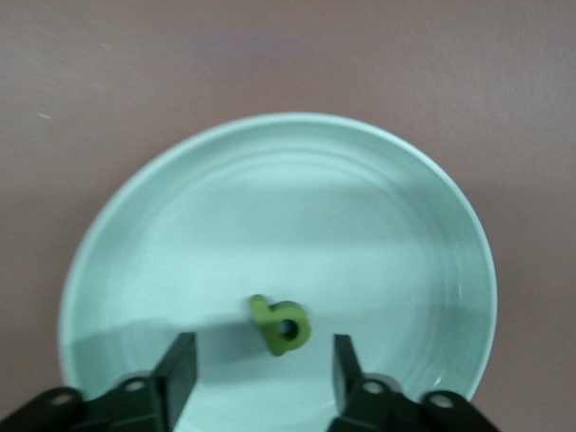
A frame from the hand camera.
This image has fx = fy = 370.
What distance separates the green plate at pixel column 365, row 208 from the camera?

18.2 centimeters

depth of the spot at pixel column 33, row 176

16.5 centimeters

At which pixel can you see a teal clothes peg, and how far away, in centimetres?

teal clothes peg not found

In this picture, how far from the camera is the spot at pixel column 546, row 42?

18.9 centimeters

